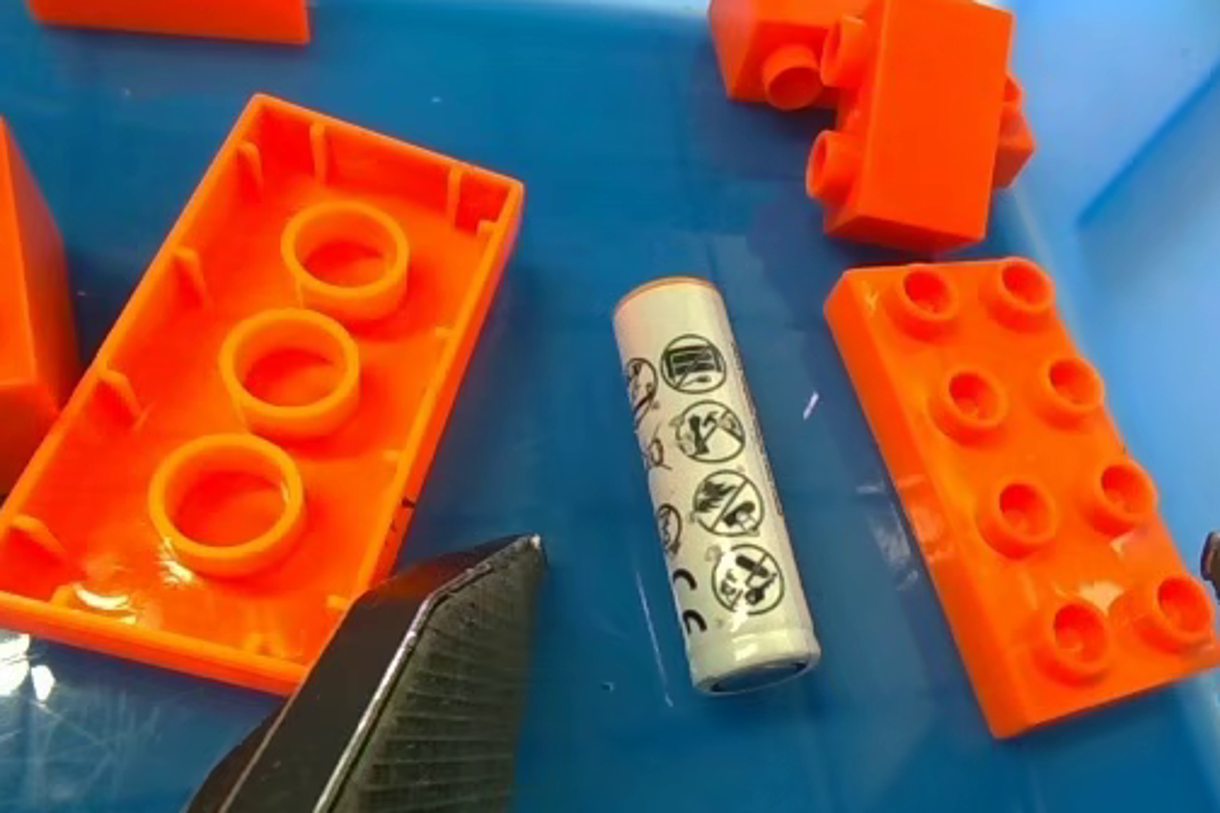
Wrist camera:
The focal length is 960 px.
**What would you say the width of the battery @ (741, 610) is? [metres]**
approx. 0.013 metres

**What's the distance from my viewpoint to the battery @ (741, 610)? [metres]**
approx. 0.098 metres

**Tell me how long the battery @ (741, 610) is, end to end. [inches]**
approx. 1.9 inches

